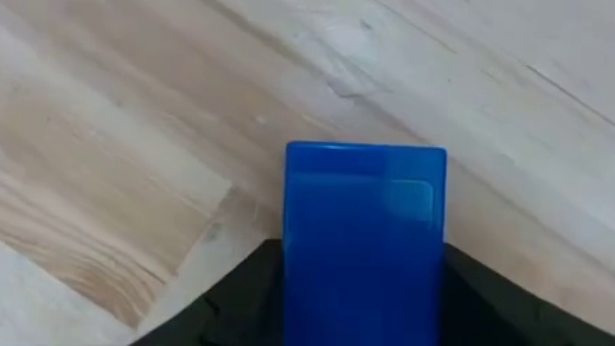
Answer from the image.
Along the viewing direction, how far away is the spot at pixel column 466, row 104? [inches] 4
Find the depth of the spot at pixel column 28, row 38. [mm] 109
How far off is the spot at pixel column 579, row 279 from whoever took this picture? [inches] 4
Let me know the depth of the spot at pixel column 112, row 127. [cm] 11
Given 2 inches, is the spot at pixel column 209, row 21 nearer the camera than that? No.
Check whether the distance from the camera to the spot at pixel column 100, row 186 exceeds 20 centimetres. No.
